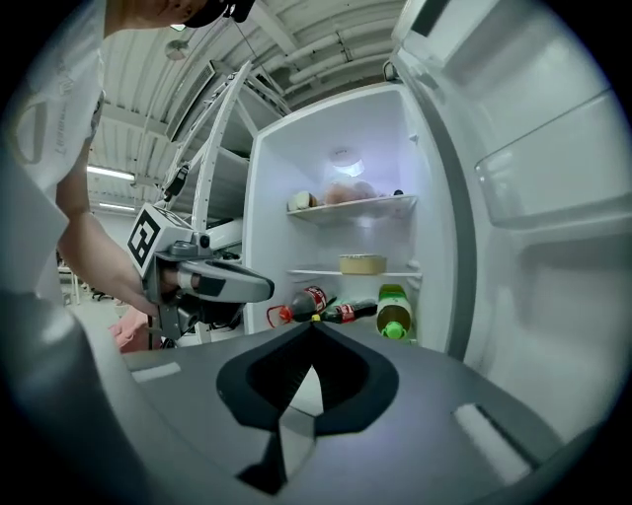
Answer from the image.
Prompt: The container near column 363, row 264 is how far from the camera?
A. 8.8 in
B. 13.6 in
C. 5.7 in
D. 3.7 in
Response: B

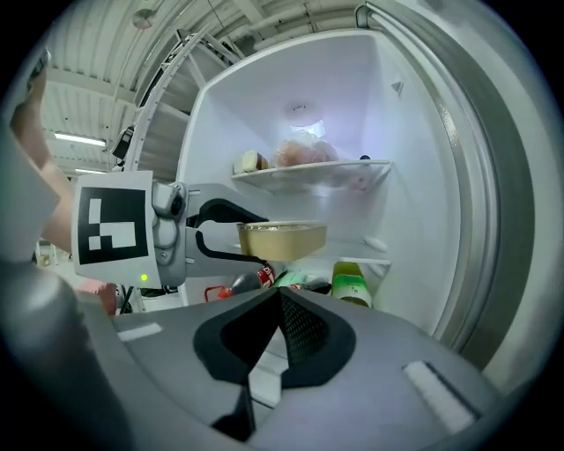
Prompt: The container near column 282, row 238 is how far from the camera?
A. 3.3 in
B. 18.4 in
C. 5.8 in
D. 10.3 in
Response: C

